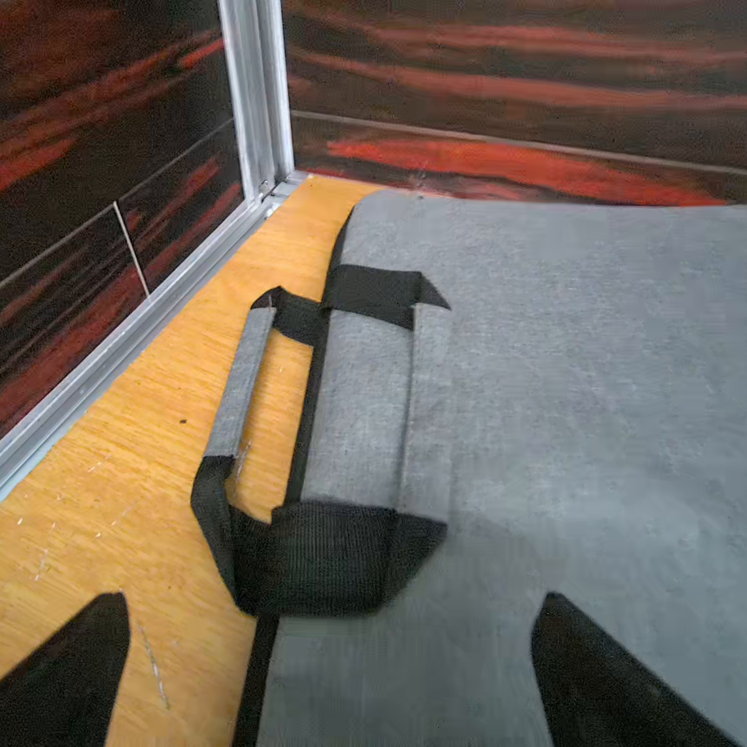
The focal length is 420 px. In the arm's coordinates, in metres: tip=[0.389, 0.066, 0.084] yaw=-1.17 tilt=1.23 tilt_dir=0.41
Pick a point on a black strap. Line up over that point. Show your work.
Black strap: at (316, 556)
Where the gripper would land: (314, 653)
Offset right in the image: about 0.001 m
Offset up in the image: about 0.027 m
Image right, in the arm's axes = (cos(yaw), sin(yaw)) = (cos(-1.17), sin(-1.17)) = (0.390, -0.921)
Image up, in the arm's axes = (-sin(yaw), cos(yaw)) = (0.921, 0.390)
Move = offset right * image right + offset up * image up = 0.001 * (0.390, -0.921) + 0.027 * (0.921, 0.390) = (0.025, 0.010) m
Target = tip + move = (0.389, 0.066) + (0.025, 0.010) = (0.414, 0.076) m
Length of the move = sqrt(0.025^2 + 0.010^2) = 0.027 m
Already lined up (within 0.02 m)? 0.027 >= 0.02, so no
